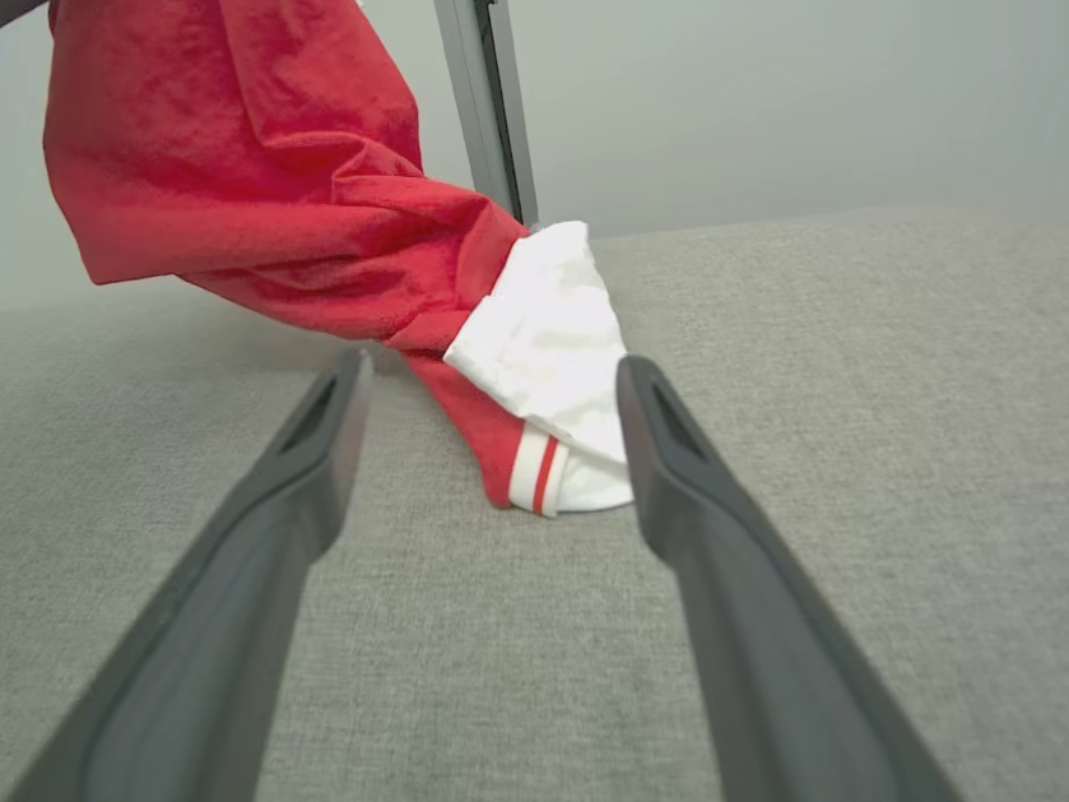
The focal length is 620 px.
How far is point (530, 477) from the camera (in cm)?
21.1
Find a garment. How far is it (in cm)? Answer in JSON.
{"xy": [235, 140], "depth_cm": 25.4}
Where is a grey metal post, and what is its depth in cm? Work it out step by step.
Location: (472, 37)
Edges: (446, 59), (514, 48)
Span in pixels = √((514 - 446)² + (59 - 48)²) = 69 px
Actual span ≈ 6.7 cm
Depth = focal length × actual span / span in pixels = 620 × 6.7 / 69 = 60.2 cm
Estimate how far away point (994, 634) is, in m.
0.160
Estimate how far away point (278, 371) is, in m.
0.314
